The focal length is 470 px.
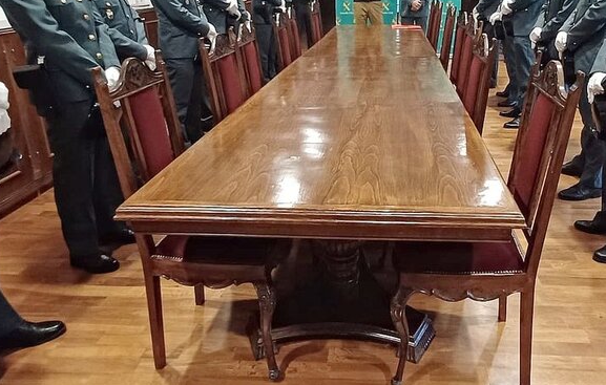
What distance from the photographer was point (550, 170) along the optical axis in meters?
1.19

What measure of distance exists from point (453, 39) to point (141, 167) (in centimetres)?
285

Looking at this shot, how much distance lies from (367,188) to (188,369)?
3.11 feet

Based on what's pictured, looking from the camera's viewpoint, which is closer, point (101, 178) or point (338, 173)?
point (338, 173)

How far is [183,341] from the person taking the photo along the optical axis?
6.10 ft

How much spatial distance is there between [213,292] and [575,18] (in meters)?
2.53

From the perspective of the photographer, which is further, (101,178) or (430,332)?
(101,178)

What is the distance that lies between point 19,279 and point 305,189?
1.68 meters

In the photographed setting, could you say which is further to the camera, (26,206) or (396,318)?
(26,206)

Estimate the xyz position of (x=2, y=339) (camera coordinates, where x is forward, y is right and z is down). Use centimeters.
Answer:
(186, -101, 48)

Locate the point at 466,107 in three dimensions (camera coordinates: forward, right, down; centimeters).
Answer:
(221, 81, -42)

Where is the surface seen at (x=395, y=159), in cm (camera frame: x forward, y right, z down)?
(135, 28, -10)

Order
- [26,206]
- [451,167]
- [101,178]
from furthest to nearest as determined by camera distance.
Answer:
[26,206] > [101,178] > [451,167]

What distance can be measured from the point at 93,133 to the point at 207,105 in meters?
2.09

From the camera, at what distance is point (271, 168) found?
136cm

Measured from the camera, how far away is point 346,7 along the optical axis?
663 centimetres

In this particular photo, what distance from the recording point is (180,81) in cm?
357

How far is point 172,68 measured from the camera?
3.55 meters

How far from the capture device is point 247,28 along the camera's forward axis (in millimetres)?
2566

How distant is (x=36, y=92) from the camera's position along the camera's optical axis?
2032 mm

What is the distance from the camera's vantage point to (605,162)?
7.06ft

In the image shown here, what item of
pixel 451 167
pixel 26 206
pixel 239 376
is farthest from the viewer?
pixel 26 206

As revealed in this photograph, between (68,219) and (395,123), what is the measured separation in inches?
59.2
